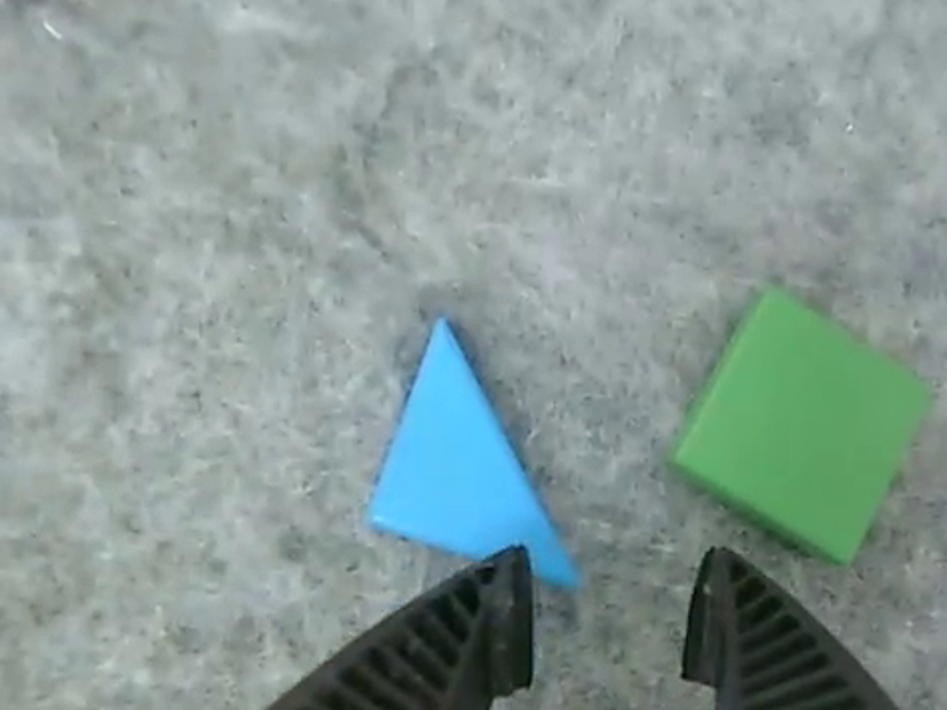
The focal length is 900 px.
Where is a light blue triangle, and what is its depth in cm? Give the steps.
Position in the image: (458, 464)
Endpoints: (370, 521), (512, 449)
Size in the image = sqrt((512 - 370)**2 + (521 - 449)**2) = 159 px
Actual size ~ 2.4 cm
Depth = focal length * actual size / size in the image = 900 * 2.4 / 159 = 13.6 cm
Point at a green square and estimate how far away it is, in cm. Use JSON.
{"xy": [801, 426], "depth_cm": 15.3}
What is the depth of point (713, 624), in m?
0.12
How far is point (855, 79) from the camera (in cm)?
17.4
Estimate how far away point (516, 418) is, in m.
0.15
